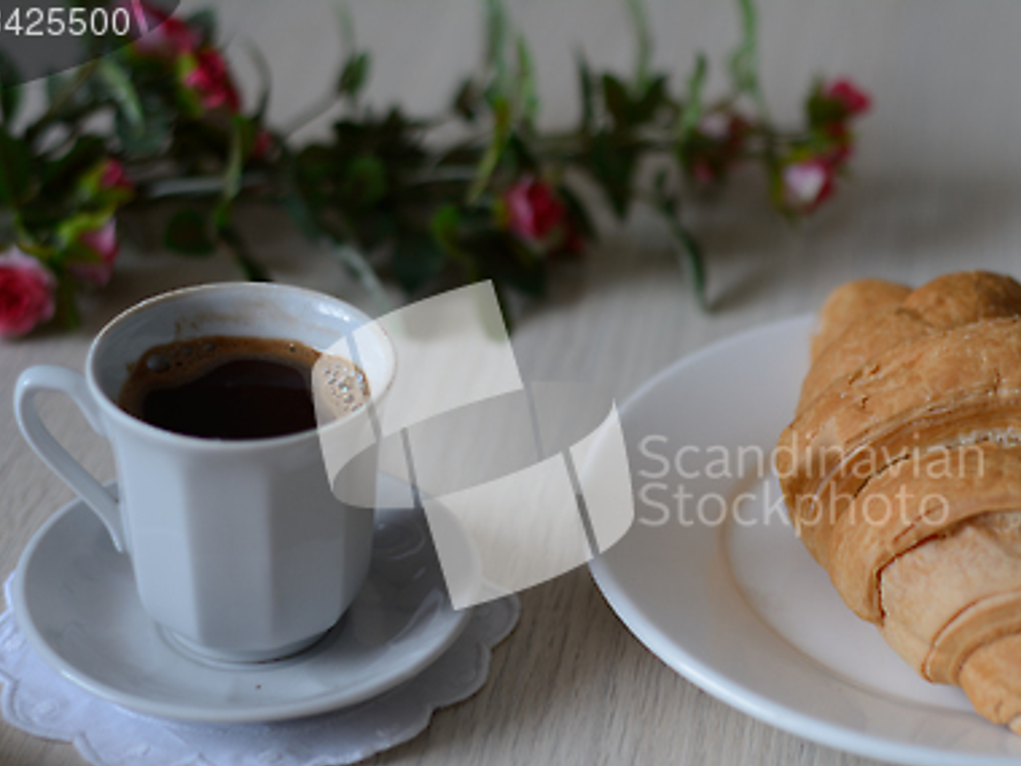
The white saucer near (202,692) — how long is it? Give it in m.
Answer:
0.113 m
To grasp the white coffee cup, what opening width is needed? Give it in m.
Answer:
0.079 m
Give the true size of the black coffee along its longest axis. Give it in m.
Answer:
0.060 m
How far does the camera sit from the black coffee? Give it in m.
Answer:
0.492 m
